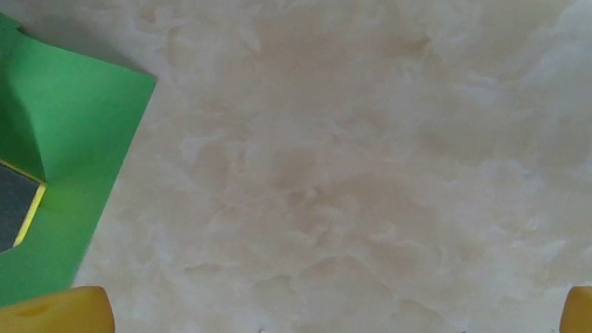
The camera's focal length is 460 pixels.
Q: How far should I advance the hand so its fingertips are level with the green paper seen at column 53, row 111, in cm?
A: Looks like 18.3 cm.
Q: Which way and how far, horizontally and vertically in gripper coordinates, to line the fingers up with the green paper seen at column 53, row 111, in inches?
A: The sideways and vertical offset from the gripper's axis to the green paper seen at column 53, row 111 is 6.6 in to the left and 1.2 in down.
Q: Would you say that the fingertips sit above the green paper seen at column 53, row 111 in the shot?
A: No.
